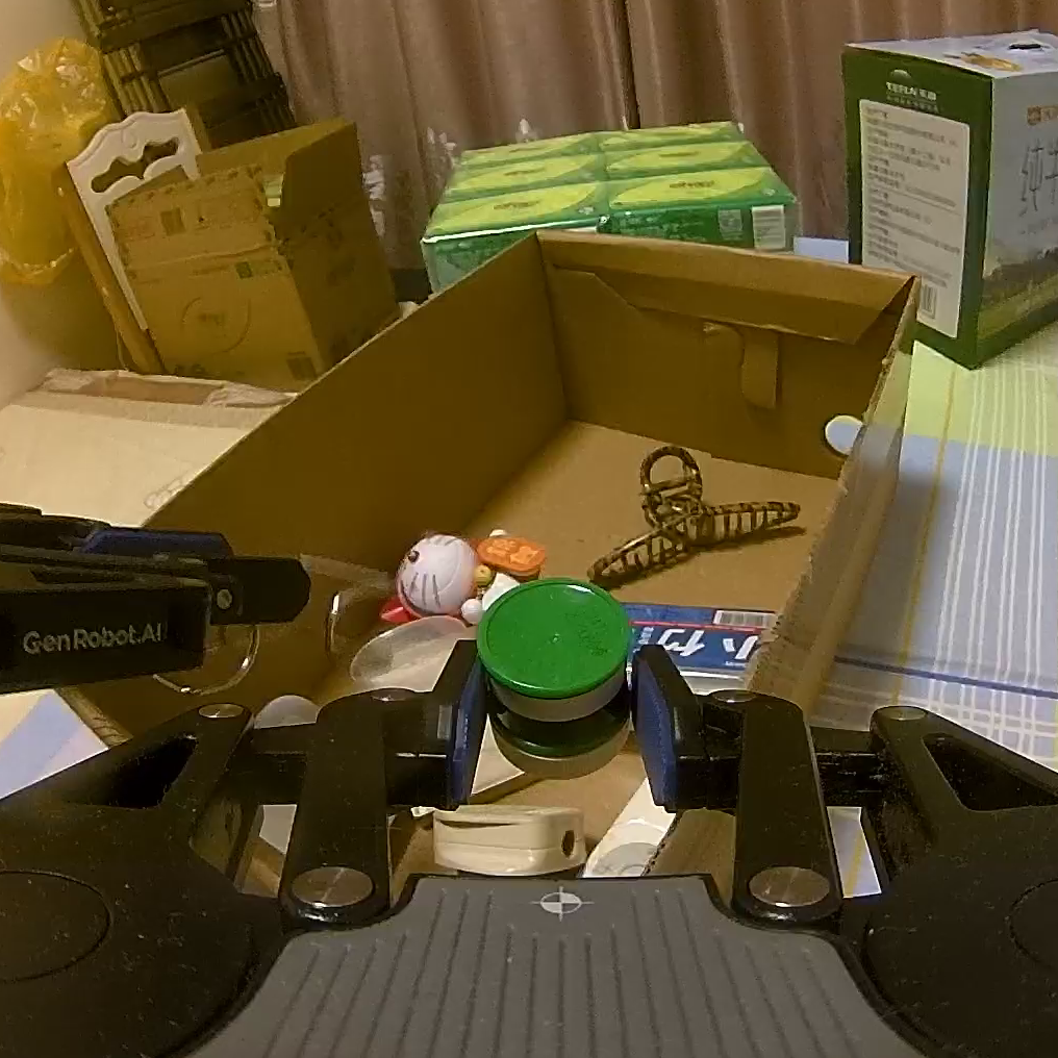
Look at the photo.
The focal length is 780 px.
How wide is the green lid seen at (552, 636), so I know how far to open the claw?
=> Around 3 centimetres, I'd say.
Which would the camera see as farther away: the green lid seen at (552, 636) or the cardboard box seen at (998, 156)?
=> I'd go with the cardboard box.
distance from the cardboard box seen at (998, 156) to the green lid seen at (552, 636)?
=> It's about 42 centimetres.
